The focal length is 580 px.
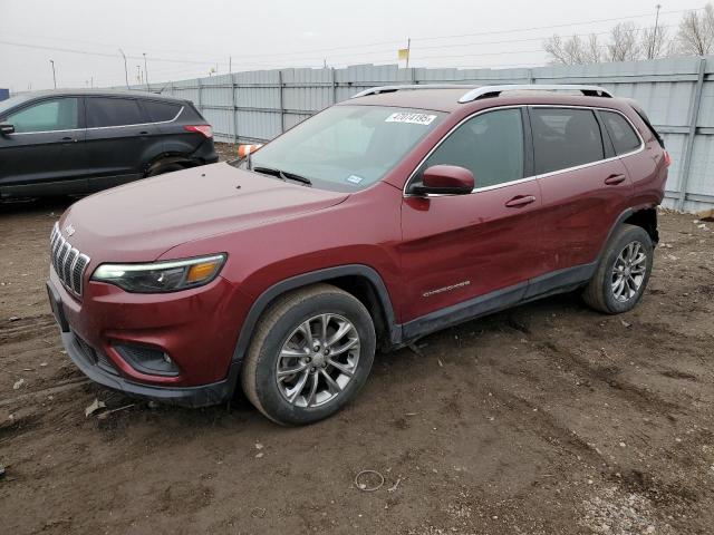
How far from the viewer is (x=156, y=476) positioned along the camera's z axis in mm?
2750

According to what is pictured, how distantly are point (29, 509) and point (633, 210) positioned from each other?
14.4 feet

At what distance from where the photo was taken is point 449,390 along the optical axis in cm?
358

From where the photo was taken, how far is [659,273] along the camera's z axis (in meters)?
6.00

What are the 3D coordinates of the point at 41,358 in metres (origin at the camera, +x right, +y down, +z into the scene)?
(-2.09, 0.60, 3.88)

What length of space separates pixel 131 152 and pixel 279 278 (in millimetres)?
6461

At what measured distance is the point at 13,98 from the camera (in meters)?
7.86

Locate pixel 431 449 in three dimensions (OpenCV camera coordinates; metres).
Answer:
(0.38, 0.93, 2.98)

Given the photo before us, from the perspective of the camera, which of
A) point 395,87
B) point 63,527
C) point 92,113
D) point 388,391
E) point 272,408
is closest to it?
point 63,527

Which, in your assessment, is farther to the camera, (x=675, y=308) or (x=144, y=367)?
(x=675, y=308)

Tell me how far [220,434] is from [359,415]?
2.51 feet

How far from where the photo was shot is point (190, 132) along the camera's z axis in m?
8.82

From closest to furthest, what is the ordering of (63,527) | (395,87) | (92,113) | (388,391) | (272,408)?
(63,527) < (272,408) < (388,391) < (395,87) < (92,113)

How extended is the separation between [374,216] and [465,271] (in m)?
0.76

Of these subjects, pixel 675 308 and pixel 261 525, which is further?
pixel 675 308

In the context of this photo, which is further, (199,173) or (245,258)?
(199,173)

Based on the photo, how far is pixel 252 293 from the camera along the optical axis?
2.72 m

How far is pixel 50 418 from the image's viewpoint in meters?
3.21

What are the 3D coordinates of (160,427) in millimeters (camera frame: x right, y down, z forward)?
(-1058, 860, 3139)

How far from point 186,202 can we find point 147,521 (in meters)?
1.58

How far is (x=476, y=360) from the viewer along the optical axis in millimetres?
3975

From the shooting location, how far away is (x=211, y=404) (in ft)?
9.30

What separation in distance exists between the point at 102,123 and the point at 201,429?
6.43 metres
